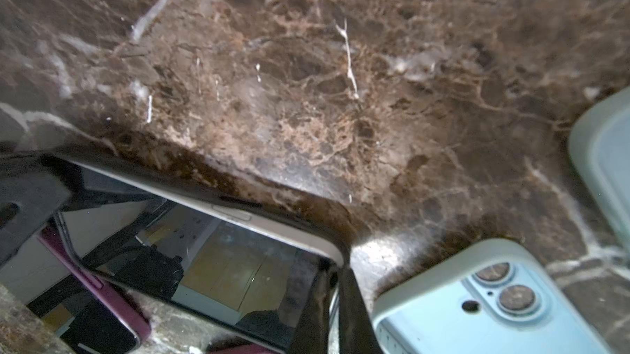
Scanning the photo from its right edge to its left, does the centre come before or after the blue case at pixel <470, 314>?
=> after
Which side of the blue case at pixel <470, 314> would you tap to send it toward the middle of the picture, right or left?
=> right
